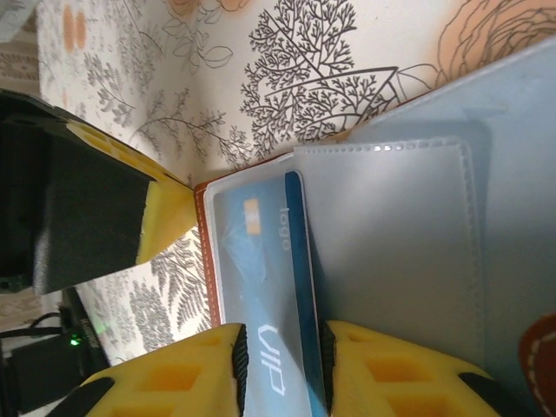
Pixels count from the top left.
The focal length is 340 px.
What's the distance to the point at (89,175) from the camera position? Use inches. The distance from the camera to the point at (89,175) is 4.4 inches.
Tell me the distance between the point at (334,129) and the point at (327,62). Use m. The real-world distance between the point at (334,129) and the point at (327,62) is approximately 0.020 metres.
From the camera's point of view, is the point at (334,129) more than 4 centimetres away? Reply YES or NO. YES
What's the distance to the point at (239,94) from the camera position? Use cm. The point at (239,94) is at a depth of 13.0 centimetres.
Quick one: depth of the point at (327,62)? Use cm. From the viewpoint of this photo, the point at (327,62) is 9.9 centimetres away.
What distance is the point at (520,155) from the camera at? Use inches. Relative to the camera, the point at (520,155) sits at a depth of 2.5 inches.
